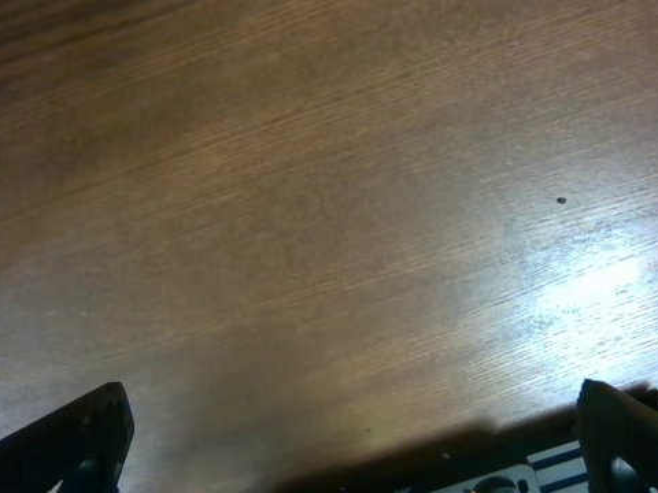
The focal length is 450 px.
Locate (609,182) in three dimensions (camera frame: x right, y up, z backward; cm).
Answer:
(16.7, 3.8, -25.8)

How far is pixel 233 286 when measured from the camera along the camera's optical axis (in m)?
0.275

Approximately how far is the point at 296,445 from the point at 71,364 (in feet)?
0.506

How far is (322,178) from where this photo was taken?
0.854 feet

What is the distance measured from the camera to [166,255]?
0.891 ft

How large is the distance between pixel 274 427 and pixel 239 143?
0.606ft

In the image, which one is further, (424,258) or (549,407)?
(549,407)

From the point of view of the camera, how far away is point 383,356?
11.18 inches

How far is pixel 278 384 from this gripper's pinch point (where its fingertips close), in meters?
0.205

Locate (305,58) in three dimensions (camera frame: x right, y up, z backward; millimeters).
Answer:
(-13, 104, -246)

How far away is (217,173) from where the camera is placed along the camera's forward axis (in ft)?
0.854

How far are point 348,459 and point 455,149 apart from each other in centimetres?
21.4

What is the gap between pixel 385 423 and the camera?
0.294 meters

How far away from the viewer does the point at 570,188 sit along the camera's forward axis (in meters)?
0.259

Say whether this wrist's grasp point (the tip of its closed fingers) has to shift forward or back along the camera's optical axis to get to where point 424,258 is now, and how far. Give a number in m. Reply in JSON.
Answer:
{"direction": "forward", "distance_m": 0.175}

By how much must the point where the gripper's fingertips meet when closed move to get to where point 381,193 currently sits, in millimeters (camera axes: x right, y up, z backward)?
(28, 66, -167)

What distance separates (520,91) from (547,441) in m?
0.223

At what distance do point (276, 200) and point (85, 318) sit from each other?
141 millimetres

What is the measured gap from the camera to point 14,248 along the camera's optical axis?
10.70 inches

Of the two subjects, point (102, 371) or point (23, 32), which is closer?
point (23, 32)

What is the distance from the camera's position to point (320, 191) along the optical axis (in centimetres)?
26.2

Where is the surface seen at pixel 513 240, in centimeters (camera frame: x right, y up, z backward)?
(11.2, 0.4, -26.6)

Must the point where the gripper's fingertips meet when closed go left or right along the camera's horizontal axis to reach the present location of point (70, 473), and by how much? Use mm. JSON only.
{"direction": "left", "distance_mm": 49}

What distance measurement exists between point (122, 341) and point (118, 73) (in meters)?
0.161
